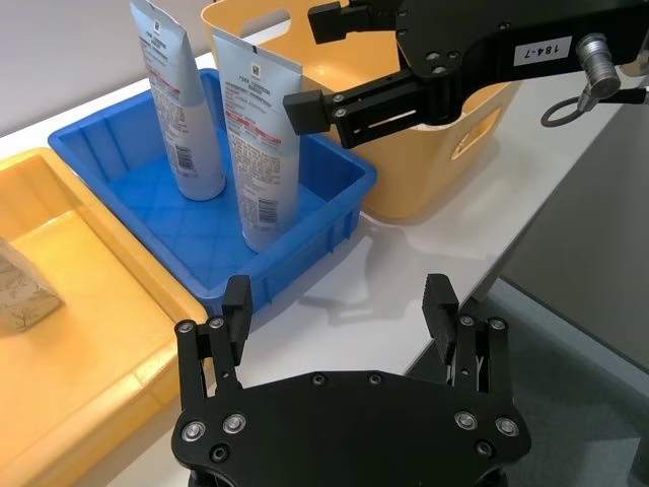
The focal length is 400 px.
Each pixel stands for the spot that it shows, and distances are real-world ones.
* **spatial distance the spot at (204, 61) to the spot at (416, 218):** 39 cm
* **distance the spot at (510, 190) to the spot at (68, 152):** 45 cm
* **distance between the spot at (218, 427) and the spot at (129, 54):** 55 cm
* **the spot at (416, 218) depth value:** 42 cm
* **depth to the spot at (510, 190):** 46 cm
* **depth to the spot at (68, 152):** 34 cm
